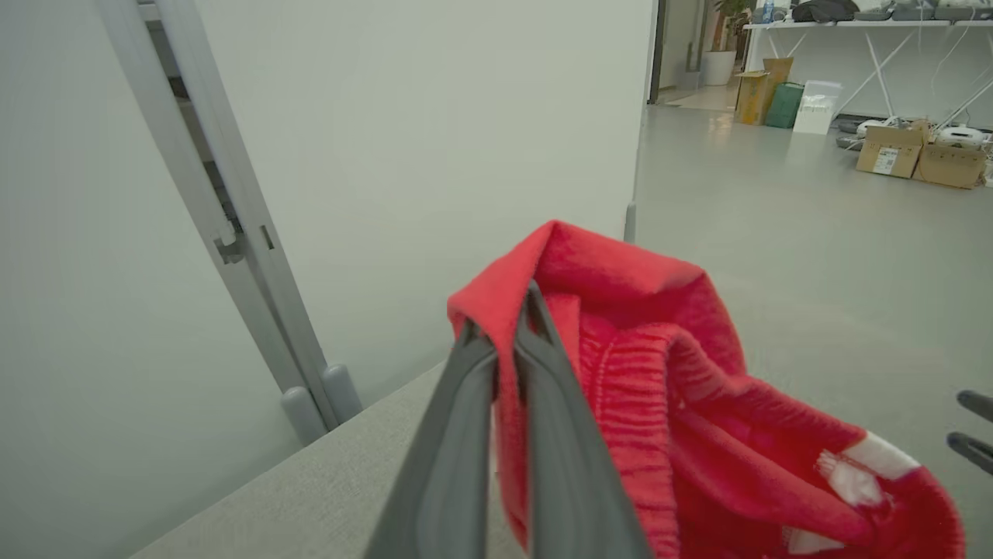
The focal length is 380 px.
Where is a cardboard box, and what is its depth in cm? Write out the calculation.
Location: (760, 82)
Edges: (737, 75), (772, 94)
Size in pixels = √((772 - 737)² + (94 - 75)²) = 40 px
Physical size ≈ 29.4 cm
Distance from the camera = focal length × physical size / size in pixels = 380 × 29.4 / 40 = 279.3 cm
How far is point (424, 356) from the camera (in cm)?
77.0
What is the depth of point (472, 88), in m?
0.639
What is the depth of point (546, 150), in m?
0.815
